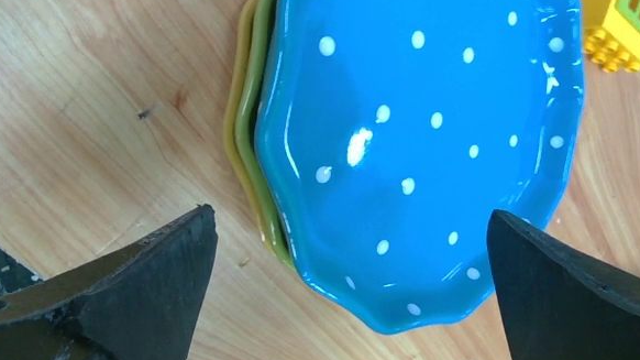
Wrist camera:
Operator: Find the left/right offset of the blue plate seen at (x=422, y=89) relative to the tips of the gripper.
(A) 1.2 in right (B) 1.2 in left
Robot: (A) 1.2 in right
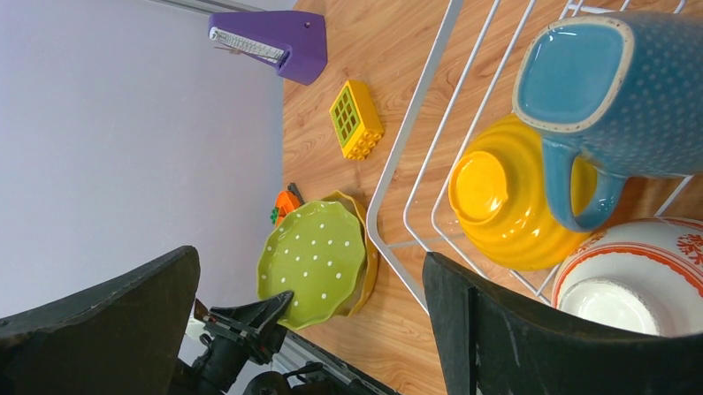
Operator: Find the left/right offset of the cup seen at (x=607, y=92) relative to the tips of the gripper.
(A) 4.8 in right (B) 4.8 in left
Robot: (A) 4.8 in right
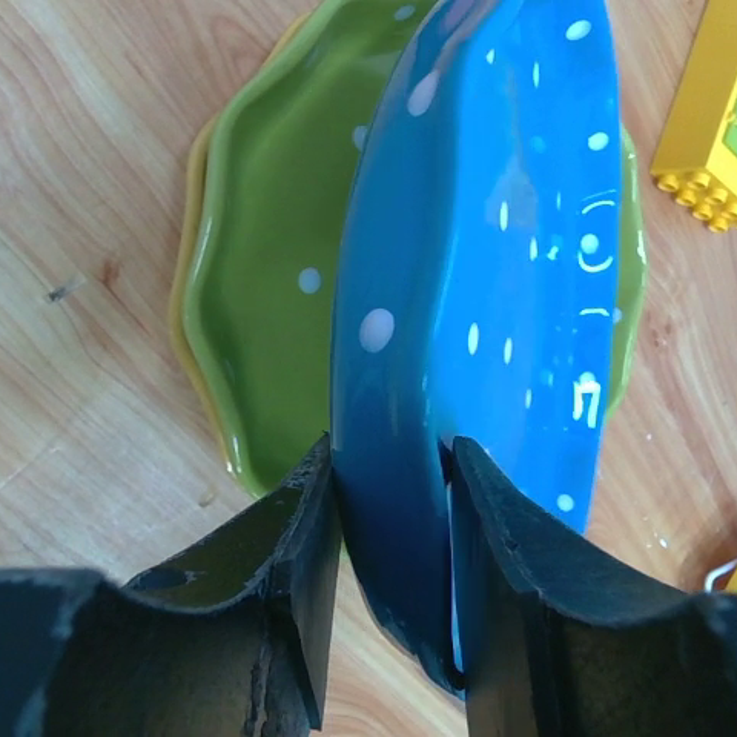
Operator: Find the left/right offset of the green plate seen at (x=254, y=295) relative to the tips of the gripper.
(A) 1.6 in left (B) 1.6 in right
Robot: (A) 1.6 in left
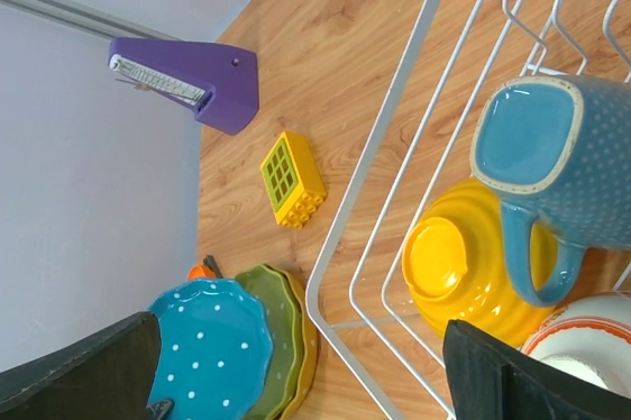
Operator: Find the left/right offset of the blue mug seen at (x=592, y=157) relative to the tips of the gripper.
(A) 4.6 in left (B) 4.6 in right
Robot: (B) 4.6 in right
